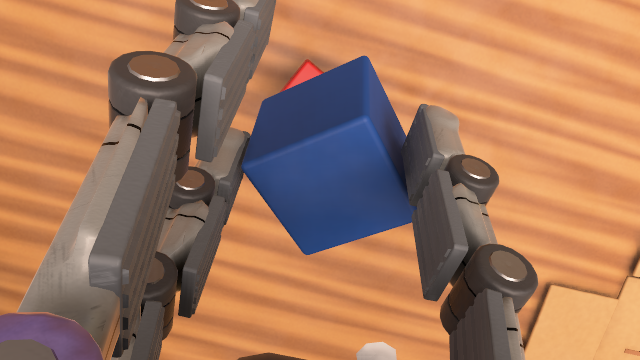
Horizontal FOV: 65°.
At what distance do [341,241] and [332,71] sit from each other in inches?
2.40

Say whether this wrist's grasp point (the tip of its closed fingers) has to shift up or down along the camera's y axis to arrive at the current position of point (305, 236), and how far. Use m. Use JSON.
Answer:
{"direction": "down", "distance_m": 0.031}

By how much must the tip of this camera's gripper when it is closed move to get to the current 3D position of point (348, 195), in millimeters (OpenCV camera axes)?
(5, 17, 11)

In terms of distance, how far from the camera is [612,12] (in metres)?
0.360

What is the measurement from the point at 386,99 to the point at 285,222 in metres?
0.058

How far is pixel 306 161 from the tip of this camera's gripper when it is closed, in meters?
0.011

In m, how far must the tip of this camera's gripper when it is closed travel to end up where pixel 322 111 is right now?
0.014

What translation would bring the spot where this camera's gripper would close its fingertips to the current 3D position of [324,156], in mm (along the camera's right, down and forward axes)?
(-2, 4, 2)

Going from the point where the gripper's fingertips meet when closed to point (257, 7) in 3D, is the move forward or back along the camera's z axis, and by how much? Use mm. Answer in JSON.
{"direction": "back", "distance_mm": 30}

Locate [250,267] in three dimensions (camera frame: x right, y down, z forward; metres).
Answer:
(-0.055, 0.070, 0.403)

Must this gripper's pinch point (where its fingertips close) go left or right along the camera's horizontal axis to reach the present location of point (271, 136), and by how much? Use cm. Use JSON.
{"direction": "left", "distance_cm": 2.0}

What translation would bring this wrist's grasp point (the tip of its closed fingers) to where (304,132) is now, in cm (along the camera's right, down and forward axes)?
(-0.9, -0.3, 0.3)

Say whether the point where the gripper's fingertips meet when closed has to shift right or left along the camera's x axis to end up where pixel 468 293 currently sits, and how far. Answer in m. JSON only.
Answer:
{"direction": "right", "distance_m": 0.029}

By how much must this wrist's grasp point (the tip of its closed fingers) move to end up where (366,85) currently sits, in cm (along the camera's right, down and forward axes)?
(1.1, -1.9, 0.9)

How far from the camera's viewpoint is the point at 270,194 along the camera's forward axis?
0.166m

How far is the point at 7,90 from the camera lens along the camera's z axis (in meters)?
0.361

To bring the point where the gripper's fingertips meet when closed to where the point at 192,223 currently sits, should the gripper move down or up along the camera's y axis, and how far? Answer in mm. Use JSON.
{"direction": "down", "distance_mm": 23}

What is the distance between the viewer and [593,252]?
40.9 centimetres

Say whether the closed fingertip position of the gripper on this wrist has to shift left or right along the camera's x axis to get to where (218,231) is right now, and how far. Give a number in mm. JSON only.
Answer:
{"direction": "left", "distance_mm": 33}

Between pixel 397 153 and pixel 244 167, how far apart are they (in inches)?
2.00
